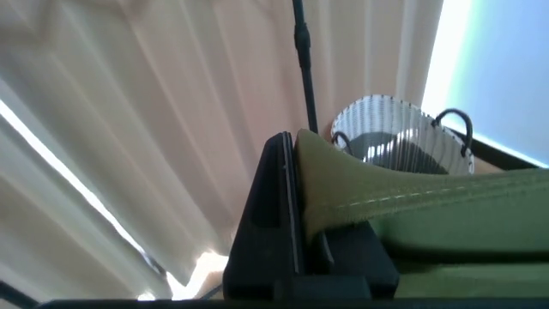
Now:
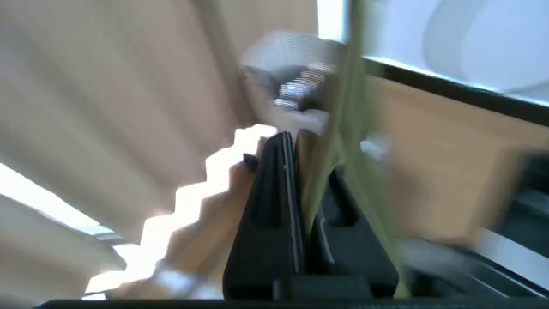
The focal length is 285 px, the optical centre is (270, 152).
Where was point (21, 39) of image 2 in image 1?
[137, 76]
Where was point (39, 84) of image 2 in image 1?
[138, 116]
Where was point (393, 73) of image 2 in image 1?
[495, 158]
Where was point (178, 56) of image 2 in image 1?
[265, 105]
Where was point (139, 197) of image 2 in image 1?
[194, 232]
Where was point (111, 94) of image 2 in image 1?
[196, 132]
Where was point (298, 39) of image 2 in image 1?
[391, 107]
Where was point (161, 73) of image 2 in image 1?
[245, 119]
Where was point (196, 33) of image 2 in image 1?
[288, 86]
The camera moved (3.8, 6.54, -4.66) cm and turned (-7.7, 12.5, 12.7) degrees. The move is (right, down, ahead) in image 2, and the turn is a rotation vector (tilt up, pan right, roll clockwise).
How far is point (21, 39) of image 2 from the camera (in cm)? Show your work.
Match in image 1: (137, 76)
Lens distortion: small
Corrected for the turn = (137, 76) rotated by (7.7, -12.5, -12.7) degrees = (21, 64)
Parallax in y = 64 - 39 = 25 px
Pixels from centre = 64 - 152 = -88 px
Depth = (focal length * move down - pixels from centre * move ahead) / parallax = (285 * 6.54 - (-88) * (-4.66)) / 25 = (1863.9 - 410.08) / 25 = 1453.82 / 25 = 58.2 cm
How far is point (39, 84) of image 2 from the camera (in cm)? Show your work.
Match in image 1: (138, 116)
Lens distortion: small
Corrected for the turn = (138, 116) rotated by (7.7, -12.5, -12.7) degrees = (38, 111)
Parallax in y = 111 - 84 = 27 px
Pixels from centre = 111 - 152 = -41 px
Depth = (focal length * move down - pixels from centre * move ahead) / parallax = (285 * 6.54 - (-41) * (-4.66)) / 27 = (1863.9 - 191.06) / 27 = 1672.84 / 27 = 62.0 cm
